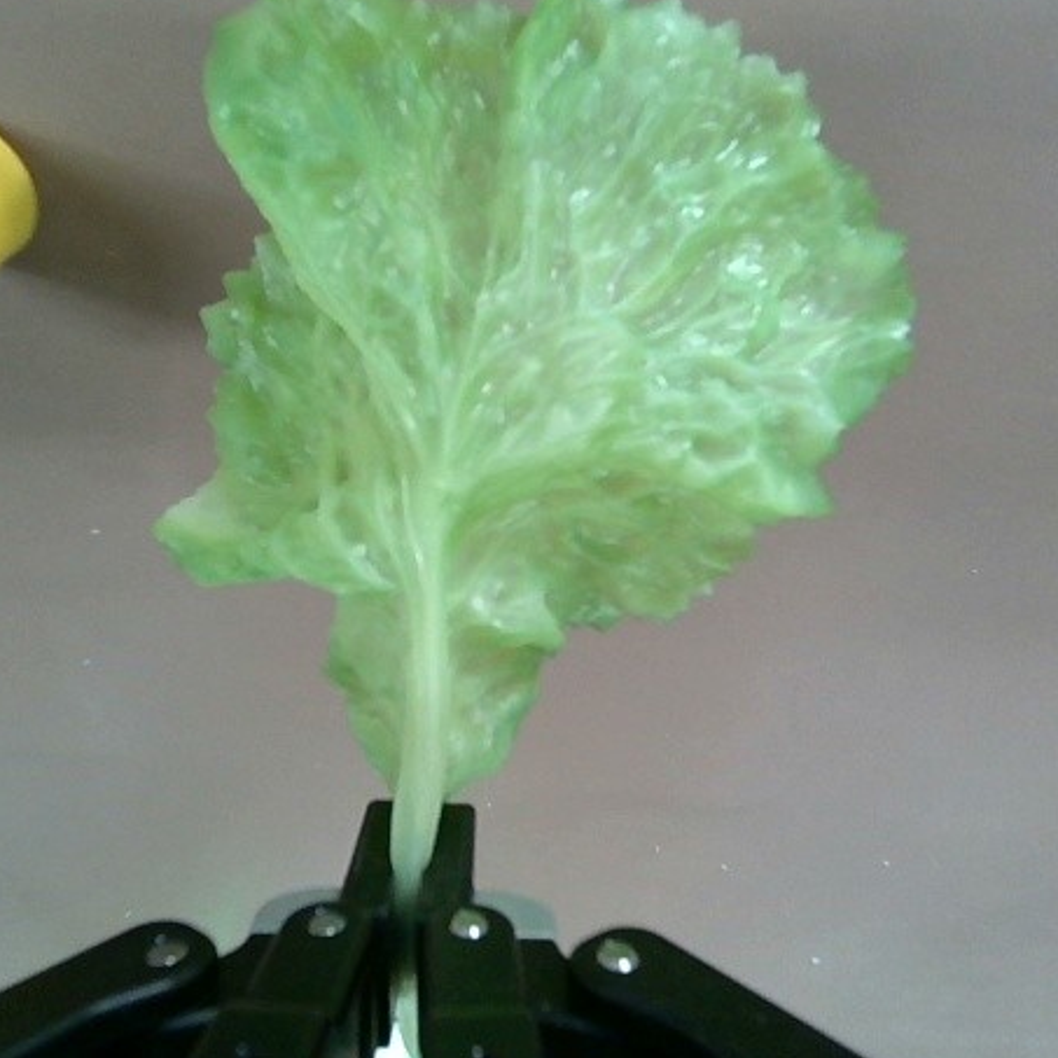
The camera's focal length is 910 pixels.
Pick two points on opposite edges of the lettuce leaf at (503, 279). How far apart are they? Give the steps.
True span ≈ 12.3 cm
Edge pixels: (184, 567), (754, 54)
Apparent span = √((754 − 184)² + (567 − 54)²) = 767 px
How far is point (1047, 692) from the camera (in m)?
0.396
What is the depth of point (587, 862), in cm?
49.8
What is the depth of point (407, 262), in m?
0.126
